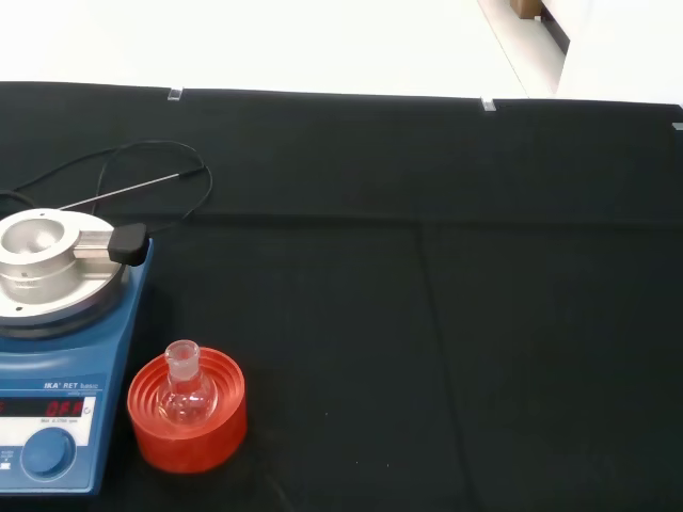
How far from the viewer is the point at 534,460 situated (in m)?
0.572

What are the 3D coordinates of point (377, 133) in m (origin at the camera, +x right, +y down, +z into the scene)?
(0.051, -0.187, 0.986)

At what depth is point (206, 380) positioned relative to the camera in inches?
21.87

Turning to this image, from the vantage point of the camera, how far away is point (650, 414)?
618 mm

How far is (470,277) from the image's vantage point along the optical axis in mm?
749

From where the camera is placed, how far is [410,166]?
36.29 inches

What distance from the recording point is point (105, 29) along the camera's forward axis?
2894mm

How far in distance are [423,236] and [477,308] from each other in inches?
5.21

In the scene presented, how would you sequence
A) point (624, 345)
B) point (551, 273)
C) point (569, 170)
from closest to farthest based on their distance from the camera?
1. point (624, 345)
2. point (551, 273)
3. point (569, 170)

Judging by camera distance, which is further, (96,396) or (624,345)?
(624,345)

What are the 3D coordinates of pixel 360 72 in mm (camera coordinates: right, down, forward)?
(71, -783, 2760)

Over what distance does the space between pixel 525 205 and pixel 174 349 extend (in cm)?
52.8

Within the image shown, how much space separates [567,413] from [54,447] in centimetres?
44.3

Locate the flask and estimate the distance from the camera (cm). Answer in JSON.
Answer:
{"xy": [186, 392], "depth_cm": 53.7}

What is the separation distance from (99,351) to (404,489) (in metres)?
0.282

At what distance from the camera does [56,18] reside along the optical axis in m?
2.950

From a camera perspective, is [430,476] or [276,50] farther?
[276,50]

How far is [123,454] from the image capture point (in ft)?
1.814
